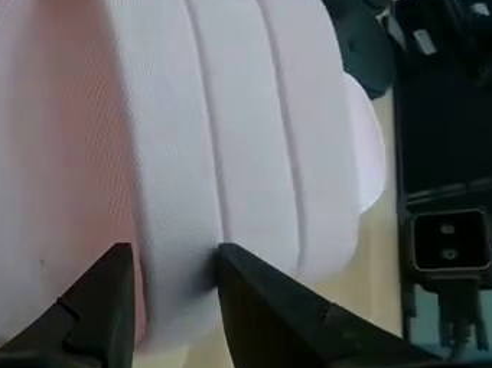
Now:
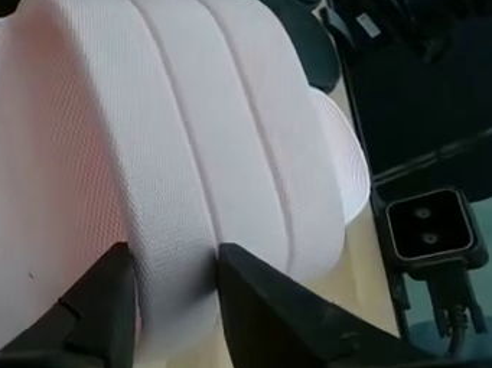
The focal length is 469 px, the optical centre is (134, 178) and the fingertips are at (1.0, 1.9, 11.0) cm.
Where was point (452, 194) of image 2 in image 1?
[479, 214]
